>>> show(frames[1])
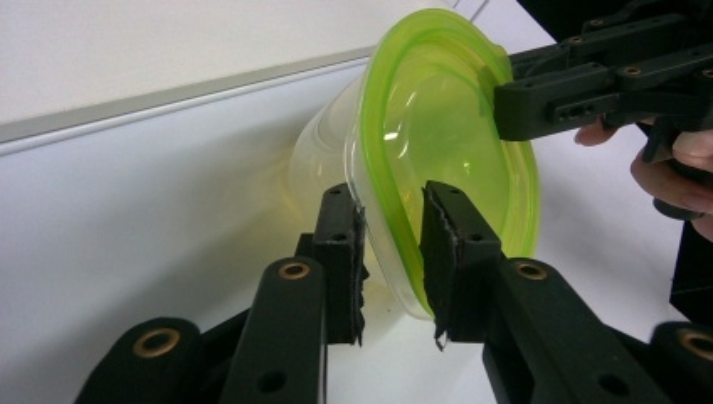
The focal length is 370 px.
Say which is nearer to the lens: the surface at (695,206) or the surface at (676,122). surface at (676,122)
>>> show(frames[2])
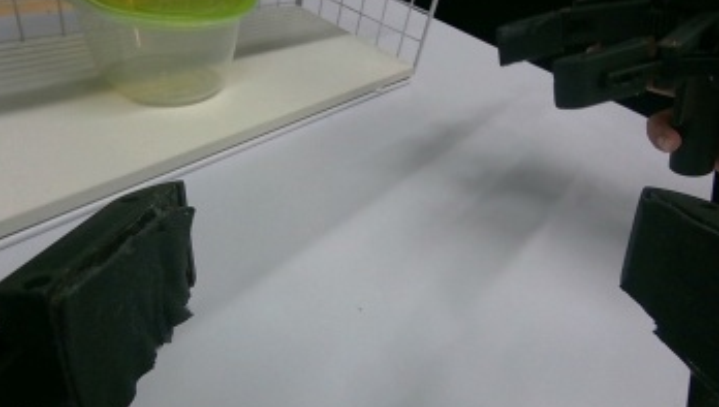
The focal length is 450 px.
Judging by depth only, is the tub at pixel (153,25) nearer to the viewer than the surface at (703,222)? nope
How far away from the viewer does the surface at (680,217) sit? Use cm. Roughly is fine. 8
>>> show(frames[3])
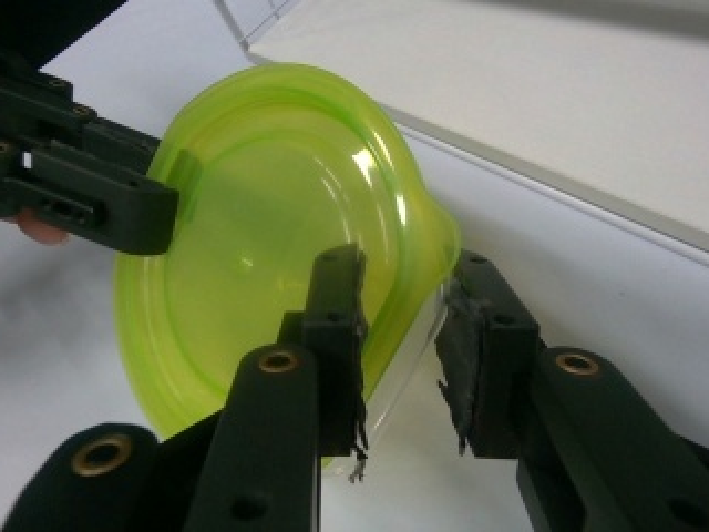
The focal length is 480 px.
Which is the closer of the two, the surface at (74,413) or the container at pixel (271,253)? container at pixel (271,253)
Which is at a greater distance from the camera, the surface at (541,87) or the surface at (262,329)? surface at (541,87)
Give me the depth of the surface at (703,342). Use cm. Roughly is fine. 14
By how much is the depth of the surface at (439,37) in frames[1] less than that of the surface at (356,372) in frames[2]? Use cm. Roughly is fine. 7
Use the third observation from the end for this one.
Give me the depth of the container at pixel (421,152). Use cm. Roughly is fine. 12
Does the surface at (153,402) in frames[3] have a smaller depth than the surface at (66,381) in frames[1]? nope
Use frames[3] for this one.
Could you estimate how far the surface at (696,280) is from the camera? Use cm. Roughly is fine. 15
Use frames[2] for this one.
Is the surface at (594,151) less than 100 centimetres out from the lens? yep
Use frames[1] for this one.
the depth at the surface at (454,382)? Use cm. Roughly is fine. 16
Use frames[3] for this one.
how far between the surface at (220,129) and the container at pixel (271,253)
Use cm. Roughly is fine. 4
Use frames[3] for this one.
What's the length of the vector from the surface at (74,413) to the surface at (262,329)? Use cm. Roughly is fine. 13
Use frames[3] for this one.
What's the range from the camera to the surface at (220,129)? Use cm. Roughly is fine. 14
